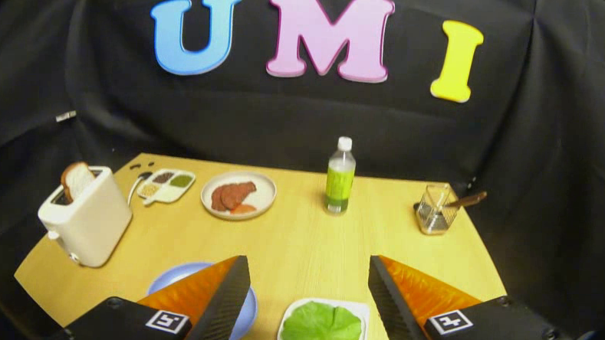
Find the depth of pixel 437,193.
571 millimeters.
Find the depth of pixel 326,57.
652 millimeters.
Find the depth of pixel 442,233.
534 millimeters.
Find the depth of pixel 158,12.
578 millimeters.
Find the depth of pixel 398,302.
89 millimeters.
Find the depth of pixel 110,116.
836 millimeters.
